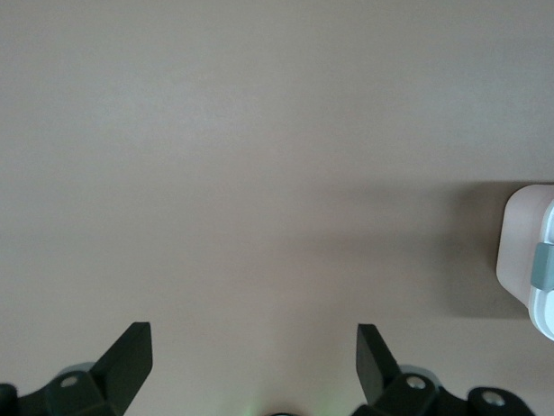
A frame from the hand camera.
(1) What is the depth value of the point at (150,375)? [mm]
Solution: 695 mm
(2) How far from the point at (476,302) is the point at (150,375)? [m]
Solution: 0.650 m
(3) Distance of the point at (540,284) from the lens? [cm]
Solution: 47.7 cm
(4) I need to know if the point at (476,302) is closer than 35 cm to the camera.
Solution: No
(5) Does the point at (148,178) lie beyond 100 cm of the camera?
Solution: No
